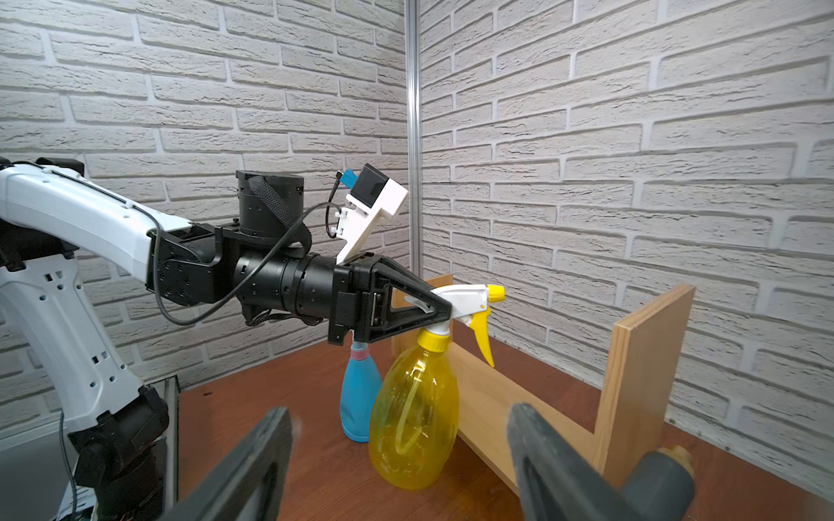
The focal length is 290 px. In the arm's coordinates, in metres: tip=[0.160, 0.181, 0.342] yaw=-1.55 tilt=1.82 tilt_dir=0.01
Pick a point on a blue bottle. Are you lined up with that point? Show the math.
Blue bottle: at (363, 380)
Going straight down, the gripper lands: below the picture
Gap right in the picture ≈ -0.077 m
Gap up in the picture ≈ 0.354 m
Picture right, in the arm's axes = (cos(yaw), sin(yaw)) = (cos(-1.55), sin(-1.55)) = (0.021, -1.000)
Picture up, in the arm's axes = (-sin(yaw), cos(yaw)) = (1.000, 0.021)
Move = gap right × picture right + gap up × picture up = -0.077 × (0.021, -1.000) + 0.354 × (1.000, 0.021) = (0.352, 0.084) m
New position = tip + move = (0.160, 0.181) + (0.352, 0.084) = (0.512, 0.265) m
Distance to move = √(0.352² + 0.084²) = 0.362 m
Lined up (within 0.02 m)? 0.362 ≥ 0.02, so no
